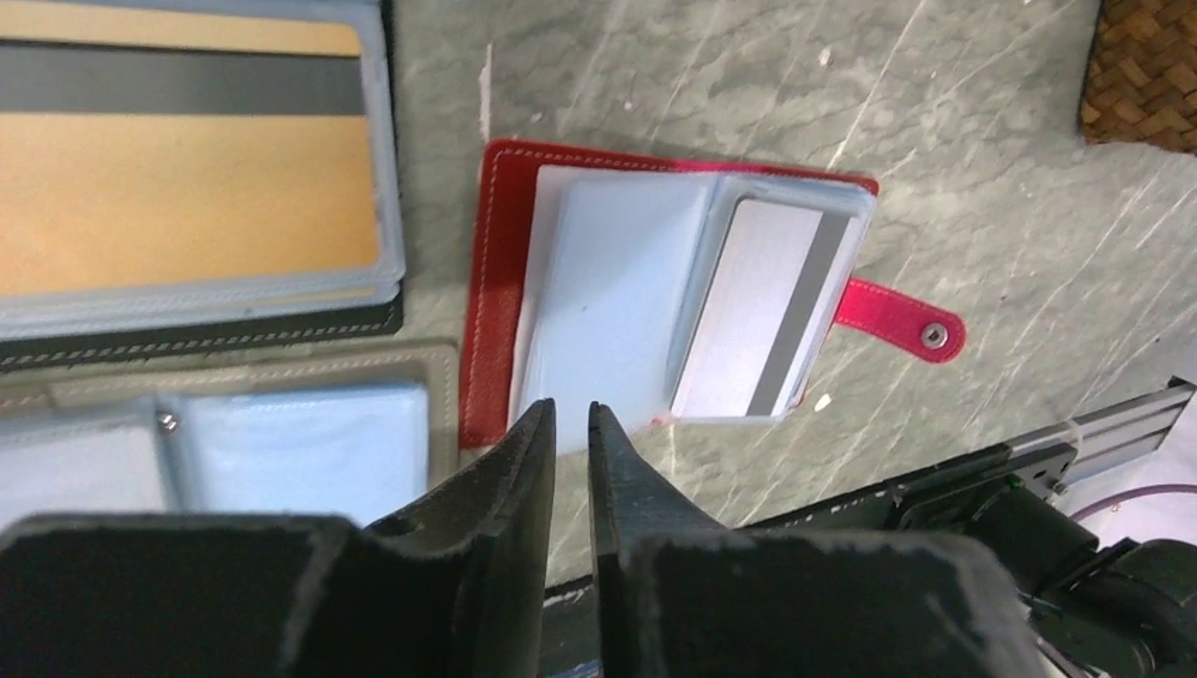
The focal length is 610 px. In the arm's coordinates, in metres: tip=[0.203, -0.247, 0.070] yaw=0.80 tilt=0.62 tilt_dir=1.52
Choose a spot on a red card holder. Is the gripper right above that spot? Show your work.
Red card holder: at (878, 311)
Where the gripper would land: (498, 326)
Error right in the picture ≈ 0.160 m
Error up in the picture ≈ -0.022 m, after correcting for the viewing angle (in raw pixels, the point is above the landing spot)
Picture right, in the arm's axes = (cos(yaw), sin(yaw)) = (cos(0.80), sin(0.80)) = (0.697, 0.717)
Picture up, in the arm's axes = (-sin(yaw), cos(yaw)) = (-0.717, 0.697)
Move = error right × picture right + error up × picture up = 0.160 × (0.697, 0.717) + (-0.022) × (-0.717, 0.697) = (0.127, 0.099) m
Target = tip + move = (0.203, -0.247) + (0.127, 0.099) = (0.330, -0.148) m
Distance to move = √(0.127² + 0.099²) = 0.161 m
Lined up (within 0.02 m)? 0.161 ≥ 0.02, so no
